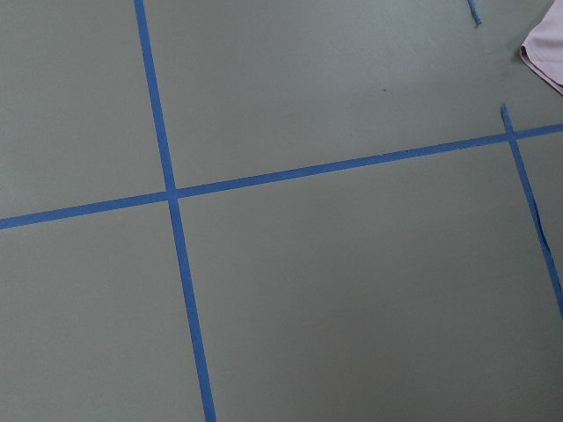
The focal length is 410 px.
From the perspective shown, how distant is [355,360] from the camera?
1.358 feet

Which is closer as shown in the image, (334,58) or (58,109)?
(58,109)

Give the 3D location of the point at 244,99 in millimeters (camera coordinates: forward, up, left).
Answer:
(443, 123, 41)

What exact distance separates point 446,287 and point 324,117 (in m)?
0.227

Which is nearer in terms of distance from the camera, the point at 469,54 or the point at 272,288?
the point at 272,288

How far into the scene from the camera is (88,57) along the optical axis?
0.426 m

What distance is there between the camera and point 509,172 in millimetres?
474

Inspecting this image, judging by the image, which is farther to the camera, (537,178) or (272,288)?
(537,178)

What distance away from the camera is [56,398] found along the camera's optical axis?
37.1cm

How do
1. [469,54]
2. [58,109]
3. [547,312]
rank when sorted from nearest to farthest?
[58,109] < [547,312] < [469,54]

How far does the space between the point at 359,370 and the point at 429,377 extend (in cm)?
7.6

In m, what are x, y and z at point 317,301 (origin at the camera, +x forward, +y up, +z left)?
(0.418, -0.091, -0.036)

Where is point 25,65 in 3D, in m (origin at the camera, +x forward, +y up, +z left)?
(0.416, 0.151, 0.262)

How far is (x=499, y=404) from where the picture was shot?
1.401ft

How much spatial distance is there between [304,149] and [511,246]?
0.841 ft

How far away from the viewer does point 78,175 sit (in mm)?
406

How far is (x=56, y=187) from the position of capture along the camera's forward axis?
1.315 ft

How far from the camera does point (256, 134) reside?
1.438 feet

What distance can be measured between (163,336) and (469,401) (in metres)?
0.319

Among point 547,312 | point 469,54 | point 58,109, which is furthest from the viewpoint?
point 469,54

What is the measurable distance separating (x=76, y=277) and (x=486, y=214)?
43.6cm

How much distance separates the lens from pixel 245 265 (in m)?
0.414

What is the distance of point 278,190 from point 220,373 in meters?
0.191
